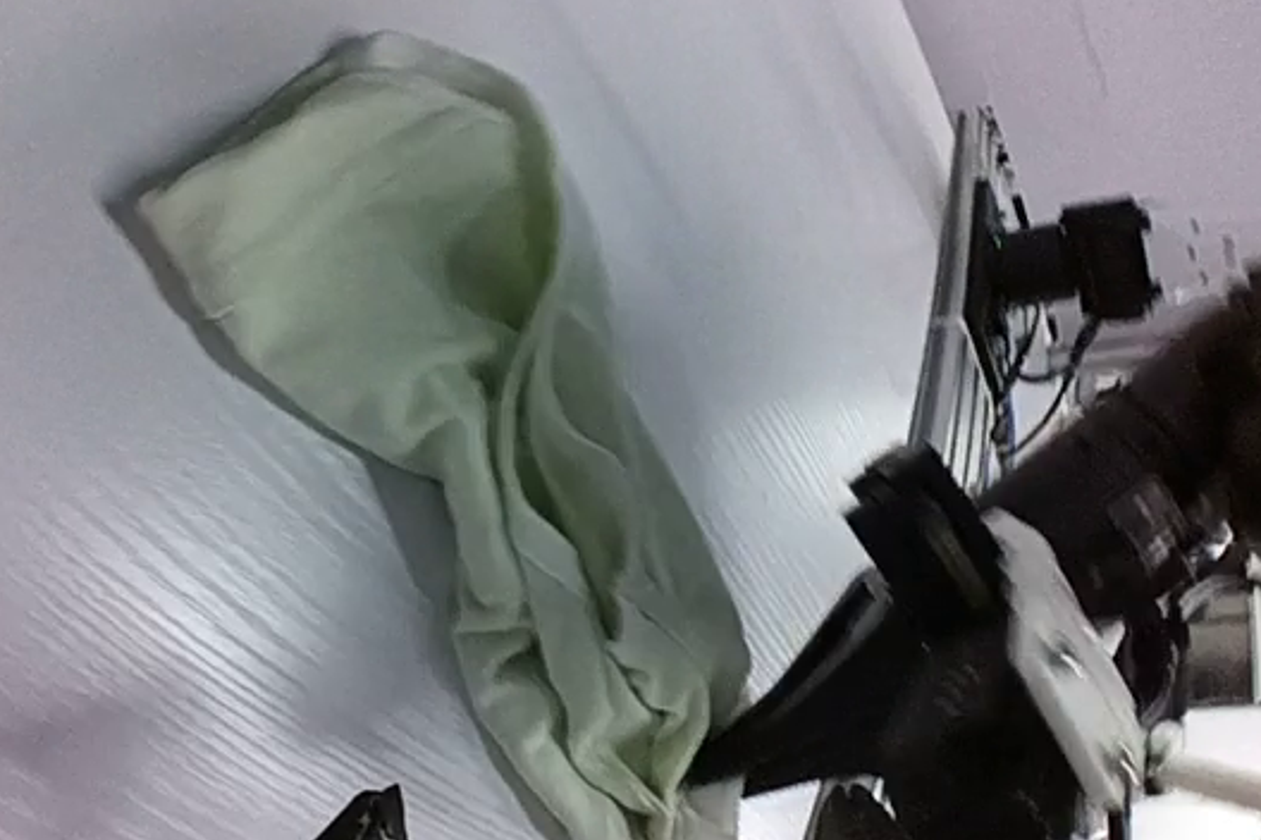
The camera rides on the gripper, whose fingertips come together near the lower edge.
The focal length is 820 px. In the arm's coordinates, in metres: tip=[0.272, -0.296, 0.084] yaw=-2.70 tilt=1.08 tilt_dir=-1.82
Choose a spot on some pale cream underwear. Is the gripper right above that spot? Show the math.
Pale cream underwear: at (469, 454)
Spot straight below the gripper: (298, 763)
Error right in the image: about 0.022 m
Error up in the image: about 0.065 m
Image right, in the arm's axes = (cos(yaw), sin(yaw)) = (cos(-2.70), sin(-2.70)) = (-0.904, -0.427)
Image up, in the arm's axes = (-sin(yaw), cos(yaw)) = (0.427, -0.904)
Move = error right * image right + error up * image up = 0.022 * (-0.904, -0.427) + 0.065 * (0.427, -0.904) = (0.008, -0.068) m
Goal = tip + move = (0.272, -0.296) + (0.008, -0.068) = (0.280, -0.364) m
Distance to move = sqrt(0.008^2 + (-0.068)^2) = 0.068 m
Lined up (within 0.02 m)? 0.068 >= 0.02, so no
